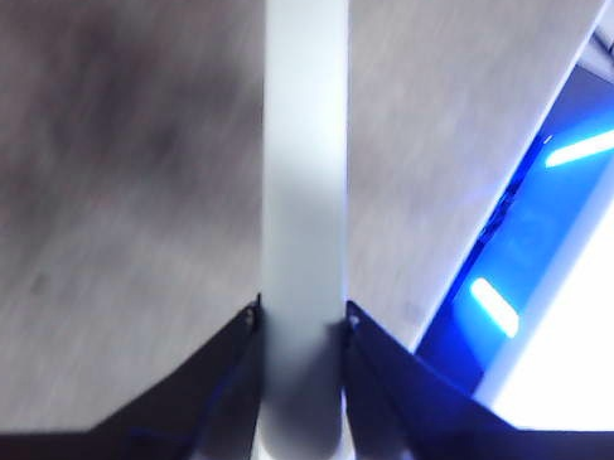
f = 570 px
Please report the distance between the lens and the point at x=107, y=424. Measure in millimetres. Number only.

81

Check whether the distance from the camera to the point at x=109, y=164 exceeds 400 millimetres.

no

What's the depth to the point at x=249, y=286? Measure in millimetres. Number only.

242

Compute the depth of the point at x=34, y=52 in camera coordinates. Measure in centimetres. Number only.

23.6

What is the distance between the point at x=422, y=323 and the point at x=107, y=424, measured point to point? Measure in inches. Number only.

7.0

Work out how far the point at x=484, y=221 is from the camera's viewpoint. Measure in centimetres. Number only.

23.8

